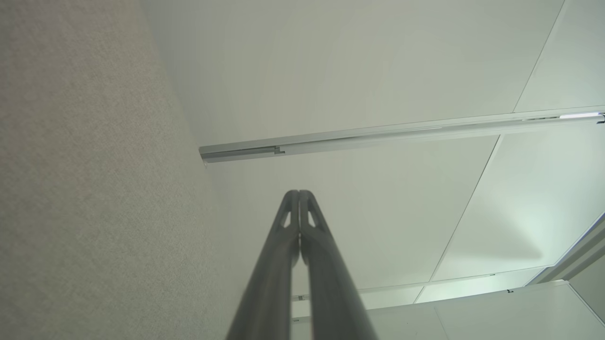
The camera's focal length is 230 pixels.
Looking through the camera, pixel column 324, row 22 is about 53.0 centimeters away.
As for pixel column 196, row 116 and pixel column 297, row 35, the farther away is pixel column 196, row 116.
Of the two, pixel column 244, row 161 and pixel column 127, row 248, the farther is pixel column 244, row 161.
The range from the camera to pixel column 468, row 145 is 77.9 centimeters.
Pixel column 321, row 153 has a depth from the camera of 77.2 centimeters.
